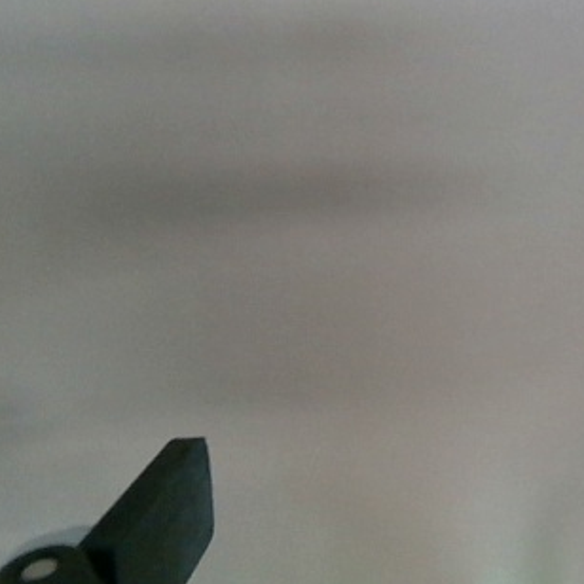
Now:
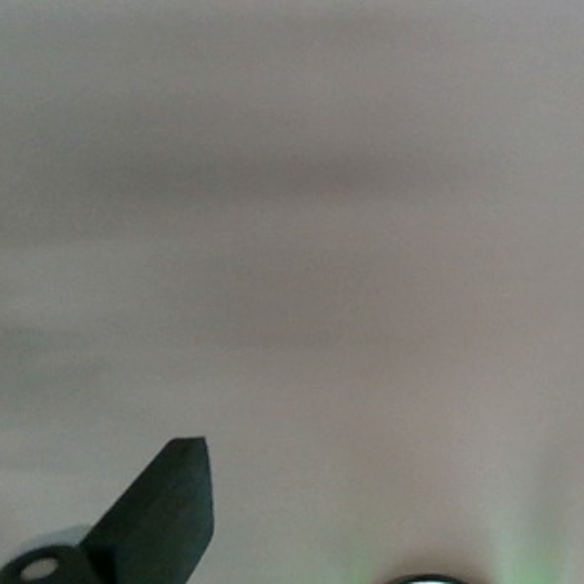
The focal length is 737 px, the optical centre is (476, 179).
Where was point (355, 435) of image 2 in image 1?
[338, 495]
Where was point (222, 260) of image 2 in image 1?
[190, 316]
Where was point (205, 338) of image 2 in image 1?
[174, 399]
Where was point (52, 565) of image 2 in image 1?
on the gripper
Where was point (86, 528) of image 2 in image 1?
on the gripper
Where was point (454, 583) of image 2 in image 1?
out of view
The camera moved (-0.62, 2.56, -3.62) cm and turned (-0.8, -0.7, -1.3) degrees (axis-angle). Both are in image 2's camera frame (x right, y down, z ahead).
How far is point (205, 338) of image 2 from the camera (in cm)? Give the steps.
In image 1: (174, 399)
Lens distortion: small
Without the rotation = (174, 399) rotated by (0.8, 0.7, 1.3) degrees = (181, 380)
Parallax in y = 380 - 338 = 42 px
Pixels from centre = 380 - 179 = 201 px
Depth = (focal length * move down - pixels from centre * move ahead) / parallax = (737 * 2.56 - 201 * (-3.62)) / 42 = (1886.72 - (-727.62)) / 42 = 2614.34 / 42 = 62.2 cm
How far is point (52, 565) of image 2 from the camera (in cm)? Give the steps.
In image 1: it moves with the camera, so can't triangulate
Depth by eye ~ 10.4 cm
